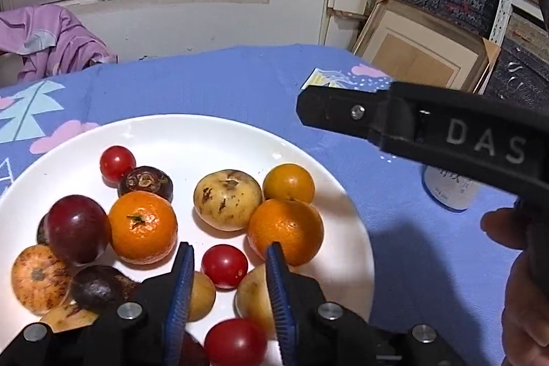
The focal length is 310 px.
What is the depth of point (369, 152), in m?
0.320
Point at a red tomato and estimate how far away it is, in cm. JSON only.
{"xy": [234, 344], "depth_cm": 13.3}
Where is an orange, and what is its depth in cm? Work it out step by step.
Location: (141, 217)
Edges: (138, 191), (148, 263)
Apparent size = sqrt((148 - 138)^2 + (263 - 191)^2) = 73 px
Physical size: about 4.4 cm
Distance = focal length * physical size / apparent size = 310 * 4.4 / 73 = 18.7 cm
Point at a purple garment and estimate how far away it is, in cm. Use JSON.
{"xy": [53, 42], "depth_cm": 74.8}
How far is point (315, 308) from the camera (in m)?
0.079
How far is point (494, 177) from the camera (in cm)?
4.9
